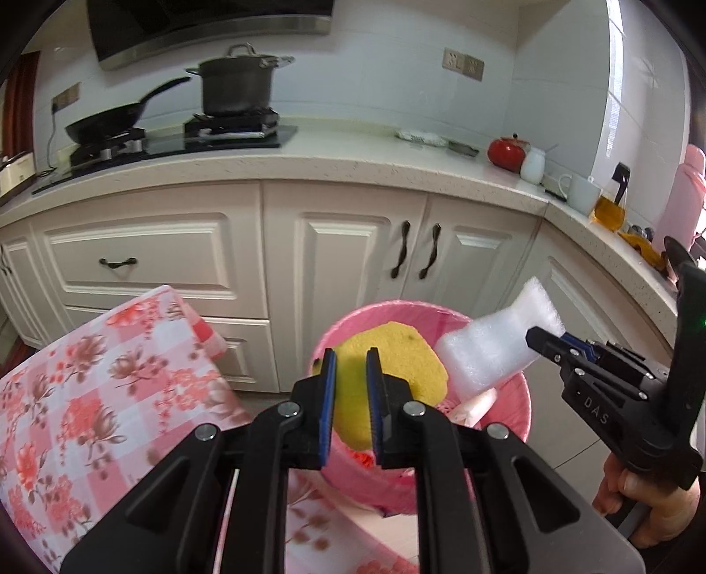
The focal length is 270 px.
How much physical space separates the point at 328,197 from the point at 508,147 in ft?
2.169

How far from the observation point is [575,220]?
0.375 metres

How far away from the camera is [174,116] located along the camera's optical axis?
69.7 cm

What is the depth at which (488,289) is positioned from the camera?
0.614m

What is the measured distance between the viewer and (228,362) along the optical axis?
2.232 feet

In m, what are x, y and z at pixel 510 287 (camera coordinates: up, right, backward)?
(0.008, 0.404, -0.610)

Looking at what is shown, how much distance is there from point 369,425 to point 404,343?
0.158ft

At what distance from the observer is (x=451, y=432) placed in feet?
0.221

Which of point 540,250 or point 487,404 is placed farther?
point 540,250

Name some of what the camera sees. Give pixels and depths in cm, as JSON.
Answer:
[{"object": "yellow sponge", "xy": [397, 366], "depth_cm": 13.0}]

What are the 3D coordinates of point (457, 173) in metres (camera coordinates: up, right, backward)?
(0.203, 0.184, -0.418)

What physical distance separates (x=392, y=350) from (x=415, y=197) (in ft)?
1.259

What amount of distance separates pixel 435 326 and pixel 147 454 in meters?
0.381

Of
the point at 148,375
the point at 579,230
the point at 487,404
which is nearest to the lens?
the point at 487,404

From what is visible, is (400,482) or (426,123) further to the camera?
(426,123)

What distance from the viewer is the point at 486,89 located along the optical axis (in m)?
0.750

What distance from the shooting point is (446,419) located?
7.4 cm

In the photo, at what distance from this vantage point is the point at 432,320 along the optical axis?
1.107ft
